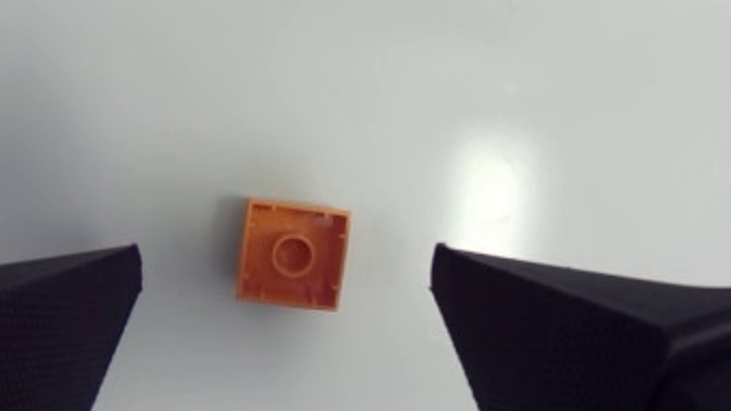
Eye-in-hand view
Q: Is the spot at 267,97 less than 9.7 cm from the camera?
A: no
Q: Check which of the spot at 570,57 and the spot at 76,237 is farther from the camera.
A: the spot at 570,57
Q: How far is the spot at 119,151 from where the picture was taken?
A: around 15.7 cm
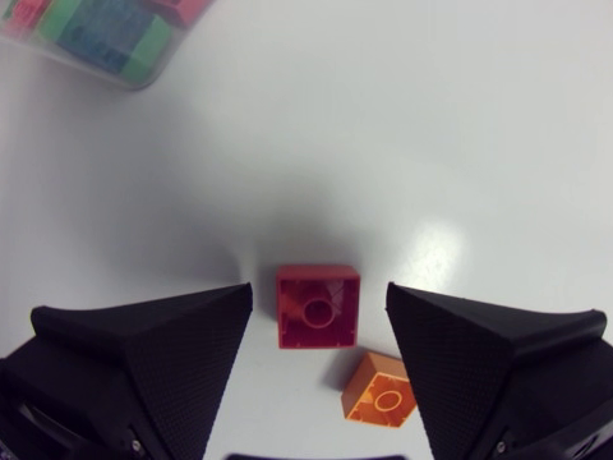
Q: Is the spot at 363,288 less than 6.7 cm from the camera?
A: no
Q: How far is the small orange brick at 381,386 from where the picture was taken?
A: around 12.0 cm
